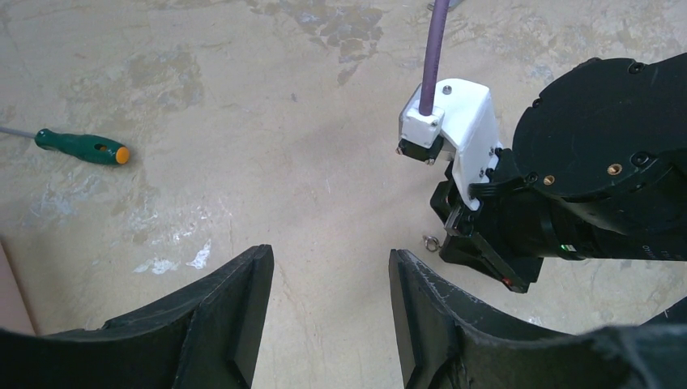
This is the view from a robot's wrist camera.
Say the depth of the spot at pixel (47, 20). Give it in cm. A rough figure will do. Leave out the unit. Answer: 39
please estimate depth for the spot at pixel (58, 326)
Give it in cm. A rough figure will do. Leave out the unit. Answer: 31
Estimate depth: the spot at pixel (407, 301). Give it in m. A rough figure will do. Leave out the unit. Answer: 0.11
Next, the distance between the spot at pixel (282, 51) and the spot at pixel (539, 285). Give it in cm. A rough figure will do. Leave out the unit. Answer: 37
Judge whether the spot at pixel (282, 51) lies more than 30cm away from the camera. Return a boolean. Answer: true
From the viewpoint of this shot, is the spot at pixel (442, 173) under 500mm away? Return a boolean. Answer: true
